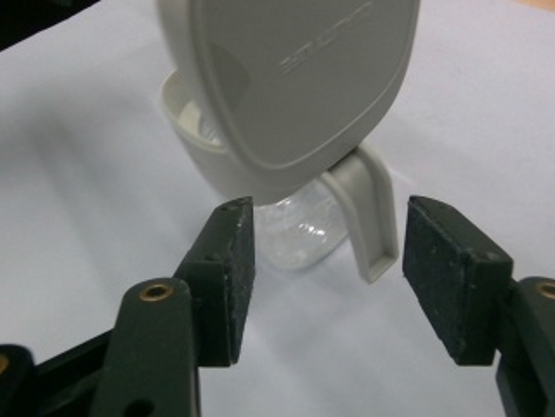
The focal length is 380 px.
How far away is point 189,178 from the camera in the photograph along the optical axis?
11.25 inches

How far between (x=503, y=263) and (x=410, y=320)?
127 mm

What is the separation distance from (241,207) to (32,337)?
0.698 ft

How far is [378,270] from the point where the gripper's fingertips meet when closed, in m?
0.075

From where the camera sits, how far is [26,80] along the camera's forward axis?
43.8 cm

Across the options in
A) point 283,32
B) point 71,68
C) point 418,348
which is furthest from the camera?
point 71,68

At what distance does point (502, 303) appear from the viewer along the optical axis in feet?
0.228

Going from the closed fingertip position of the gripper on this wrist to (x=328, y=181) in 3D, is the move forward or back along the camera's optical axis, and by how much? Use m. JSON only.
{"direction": "forward", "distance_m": 0.027}

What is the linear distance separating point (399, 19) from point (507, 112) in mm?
175

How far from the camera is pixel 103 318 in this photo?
23.5 centimetres

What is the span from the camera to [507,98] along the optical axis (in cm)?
25.2

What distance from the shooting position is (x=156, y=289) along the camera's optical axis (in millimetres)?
70

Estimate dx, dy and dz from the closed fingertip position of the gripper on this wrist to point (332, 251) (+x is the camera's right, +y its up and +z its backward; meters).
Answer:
(0.016, -0.018, -0.108)

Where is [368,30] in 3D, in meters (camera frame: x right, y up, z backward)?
(0.027, 0.053, -0.111)

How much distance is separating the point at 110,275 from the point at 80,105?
0.214 m

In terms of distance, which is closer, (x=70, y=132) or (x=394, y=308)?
(x=394, y=308)

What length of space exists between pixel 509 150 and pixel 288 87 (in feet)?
0.620

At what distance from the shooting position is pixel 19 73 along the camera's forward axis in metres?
0.449

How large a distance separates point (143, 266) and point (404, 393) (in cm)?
17.3

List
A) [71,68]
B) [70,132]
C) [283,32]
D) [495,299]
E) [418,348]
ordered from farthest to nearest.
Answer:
[71,68] > [70,132] > [418,348] > [283,32] > [495,299]

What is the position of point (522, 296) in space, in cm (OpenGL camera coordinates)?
(4.4, -1.6, -6.5)

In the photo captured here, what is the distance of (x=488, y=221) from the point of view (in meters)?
0.204

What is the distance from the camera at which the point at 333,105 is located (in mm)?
118

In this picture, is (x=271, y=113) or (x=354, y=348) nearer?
(x=271, y=113)

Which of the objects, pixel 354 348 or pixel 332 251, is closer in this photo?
pixel 354 348

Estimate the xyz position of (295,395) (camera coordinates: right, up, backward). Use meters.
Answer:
(0.009, -0.089, -0.180)

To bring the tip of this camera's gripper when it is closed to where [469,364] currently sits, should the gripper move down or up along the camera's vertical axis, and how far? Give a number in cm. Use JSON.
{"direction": "down", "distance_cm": 2.5}
